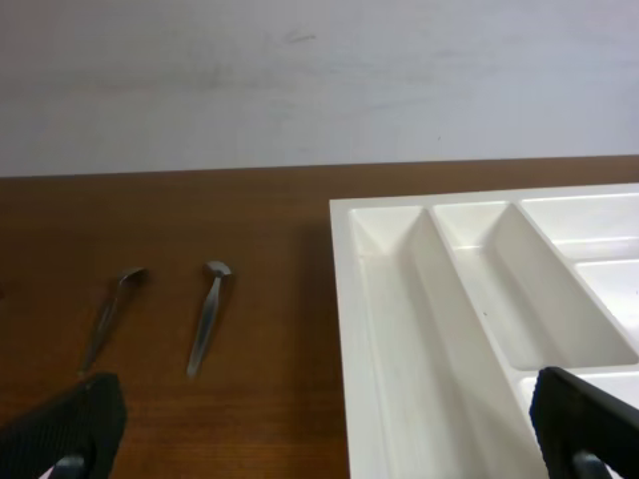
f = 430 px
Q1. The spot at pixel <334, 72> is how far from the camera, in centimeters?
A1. Looks like 56.0 centimeters.

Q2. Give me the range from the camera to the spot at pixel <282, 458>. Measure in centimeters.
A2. That's 25.7 centimeters.

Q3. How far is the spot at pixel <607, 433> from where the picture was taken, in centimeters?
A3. 6.9 centimeters from the camera.

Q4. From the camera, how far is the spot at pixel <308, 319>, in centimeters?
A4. 35.6 centimeters.

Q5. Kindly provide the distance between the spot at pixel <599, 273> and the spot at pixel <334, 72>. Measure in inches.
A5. I get 15.3 inches.

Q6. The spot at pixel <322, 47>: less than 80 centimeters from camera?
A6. Yes.

